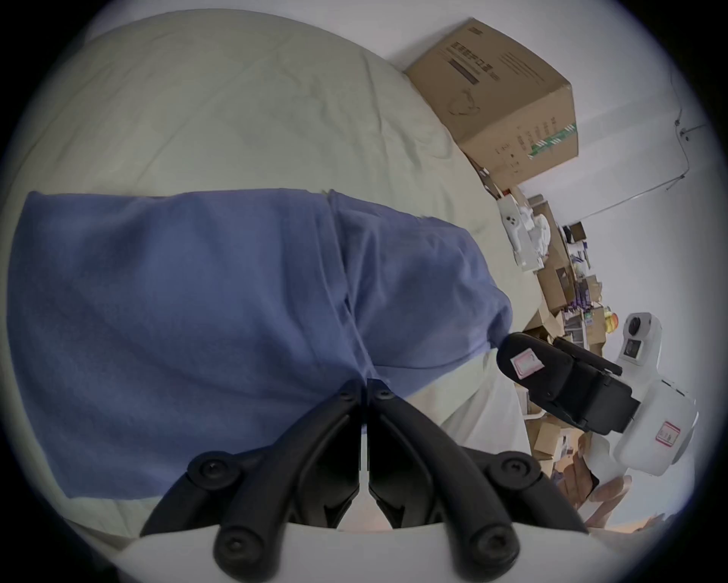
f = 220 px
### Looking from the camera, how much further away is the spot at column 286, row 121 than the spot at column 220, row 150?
I'd say 4.6 centimetres.

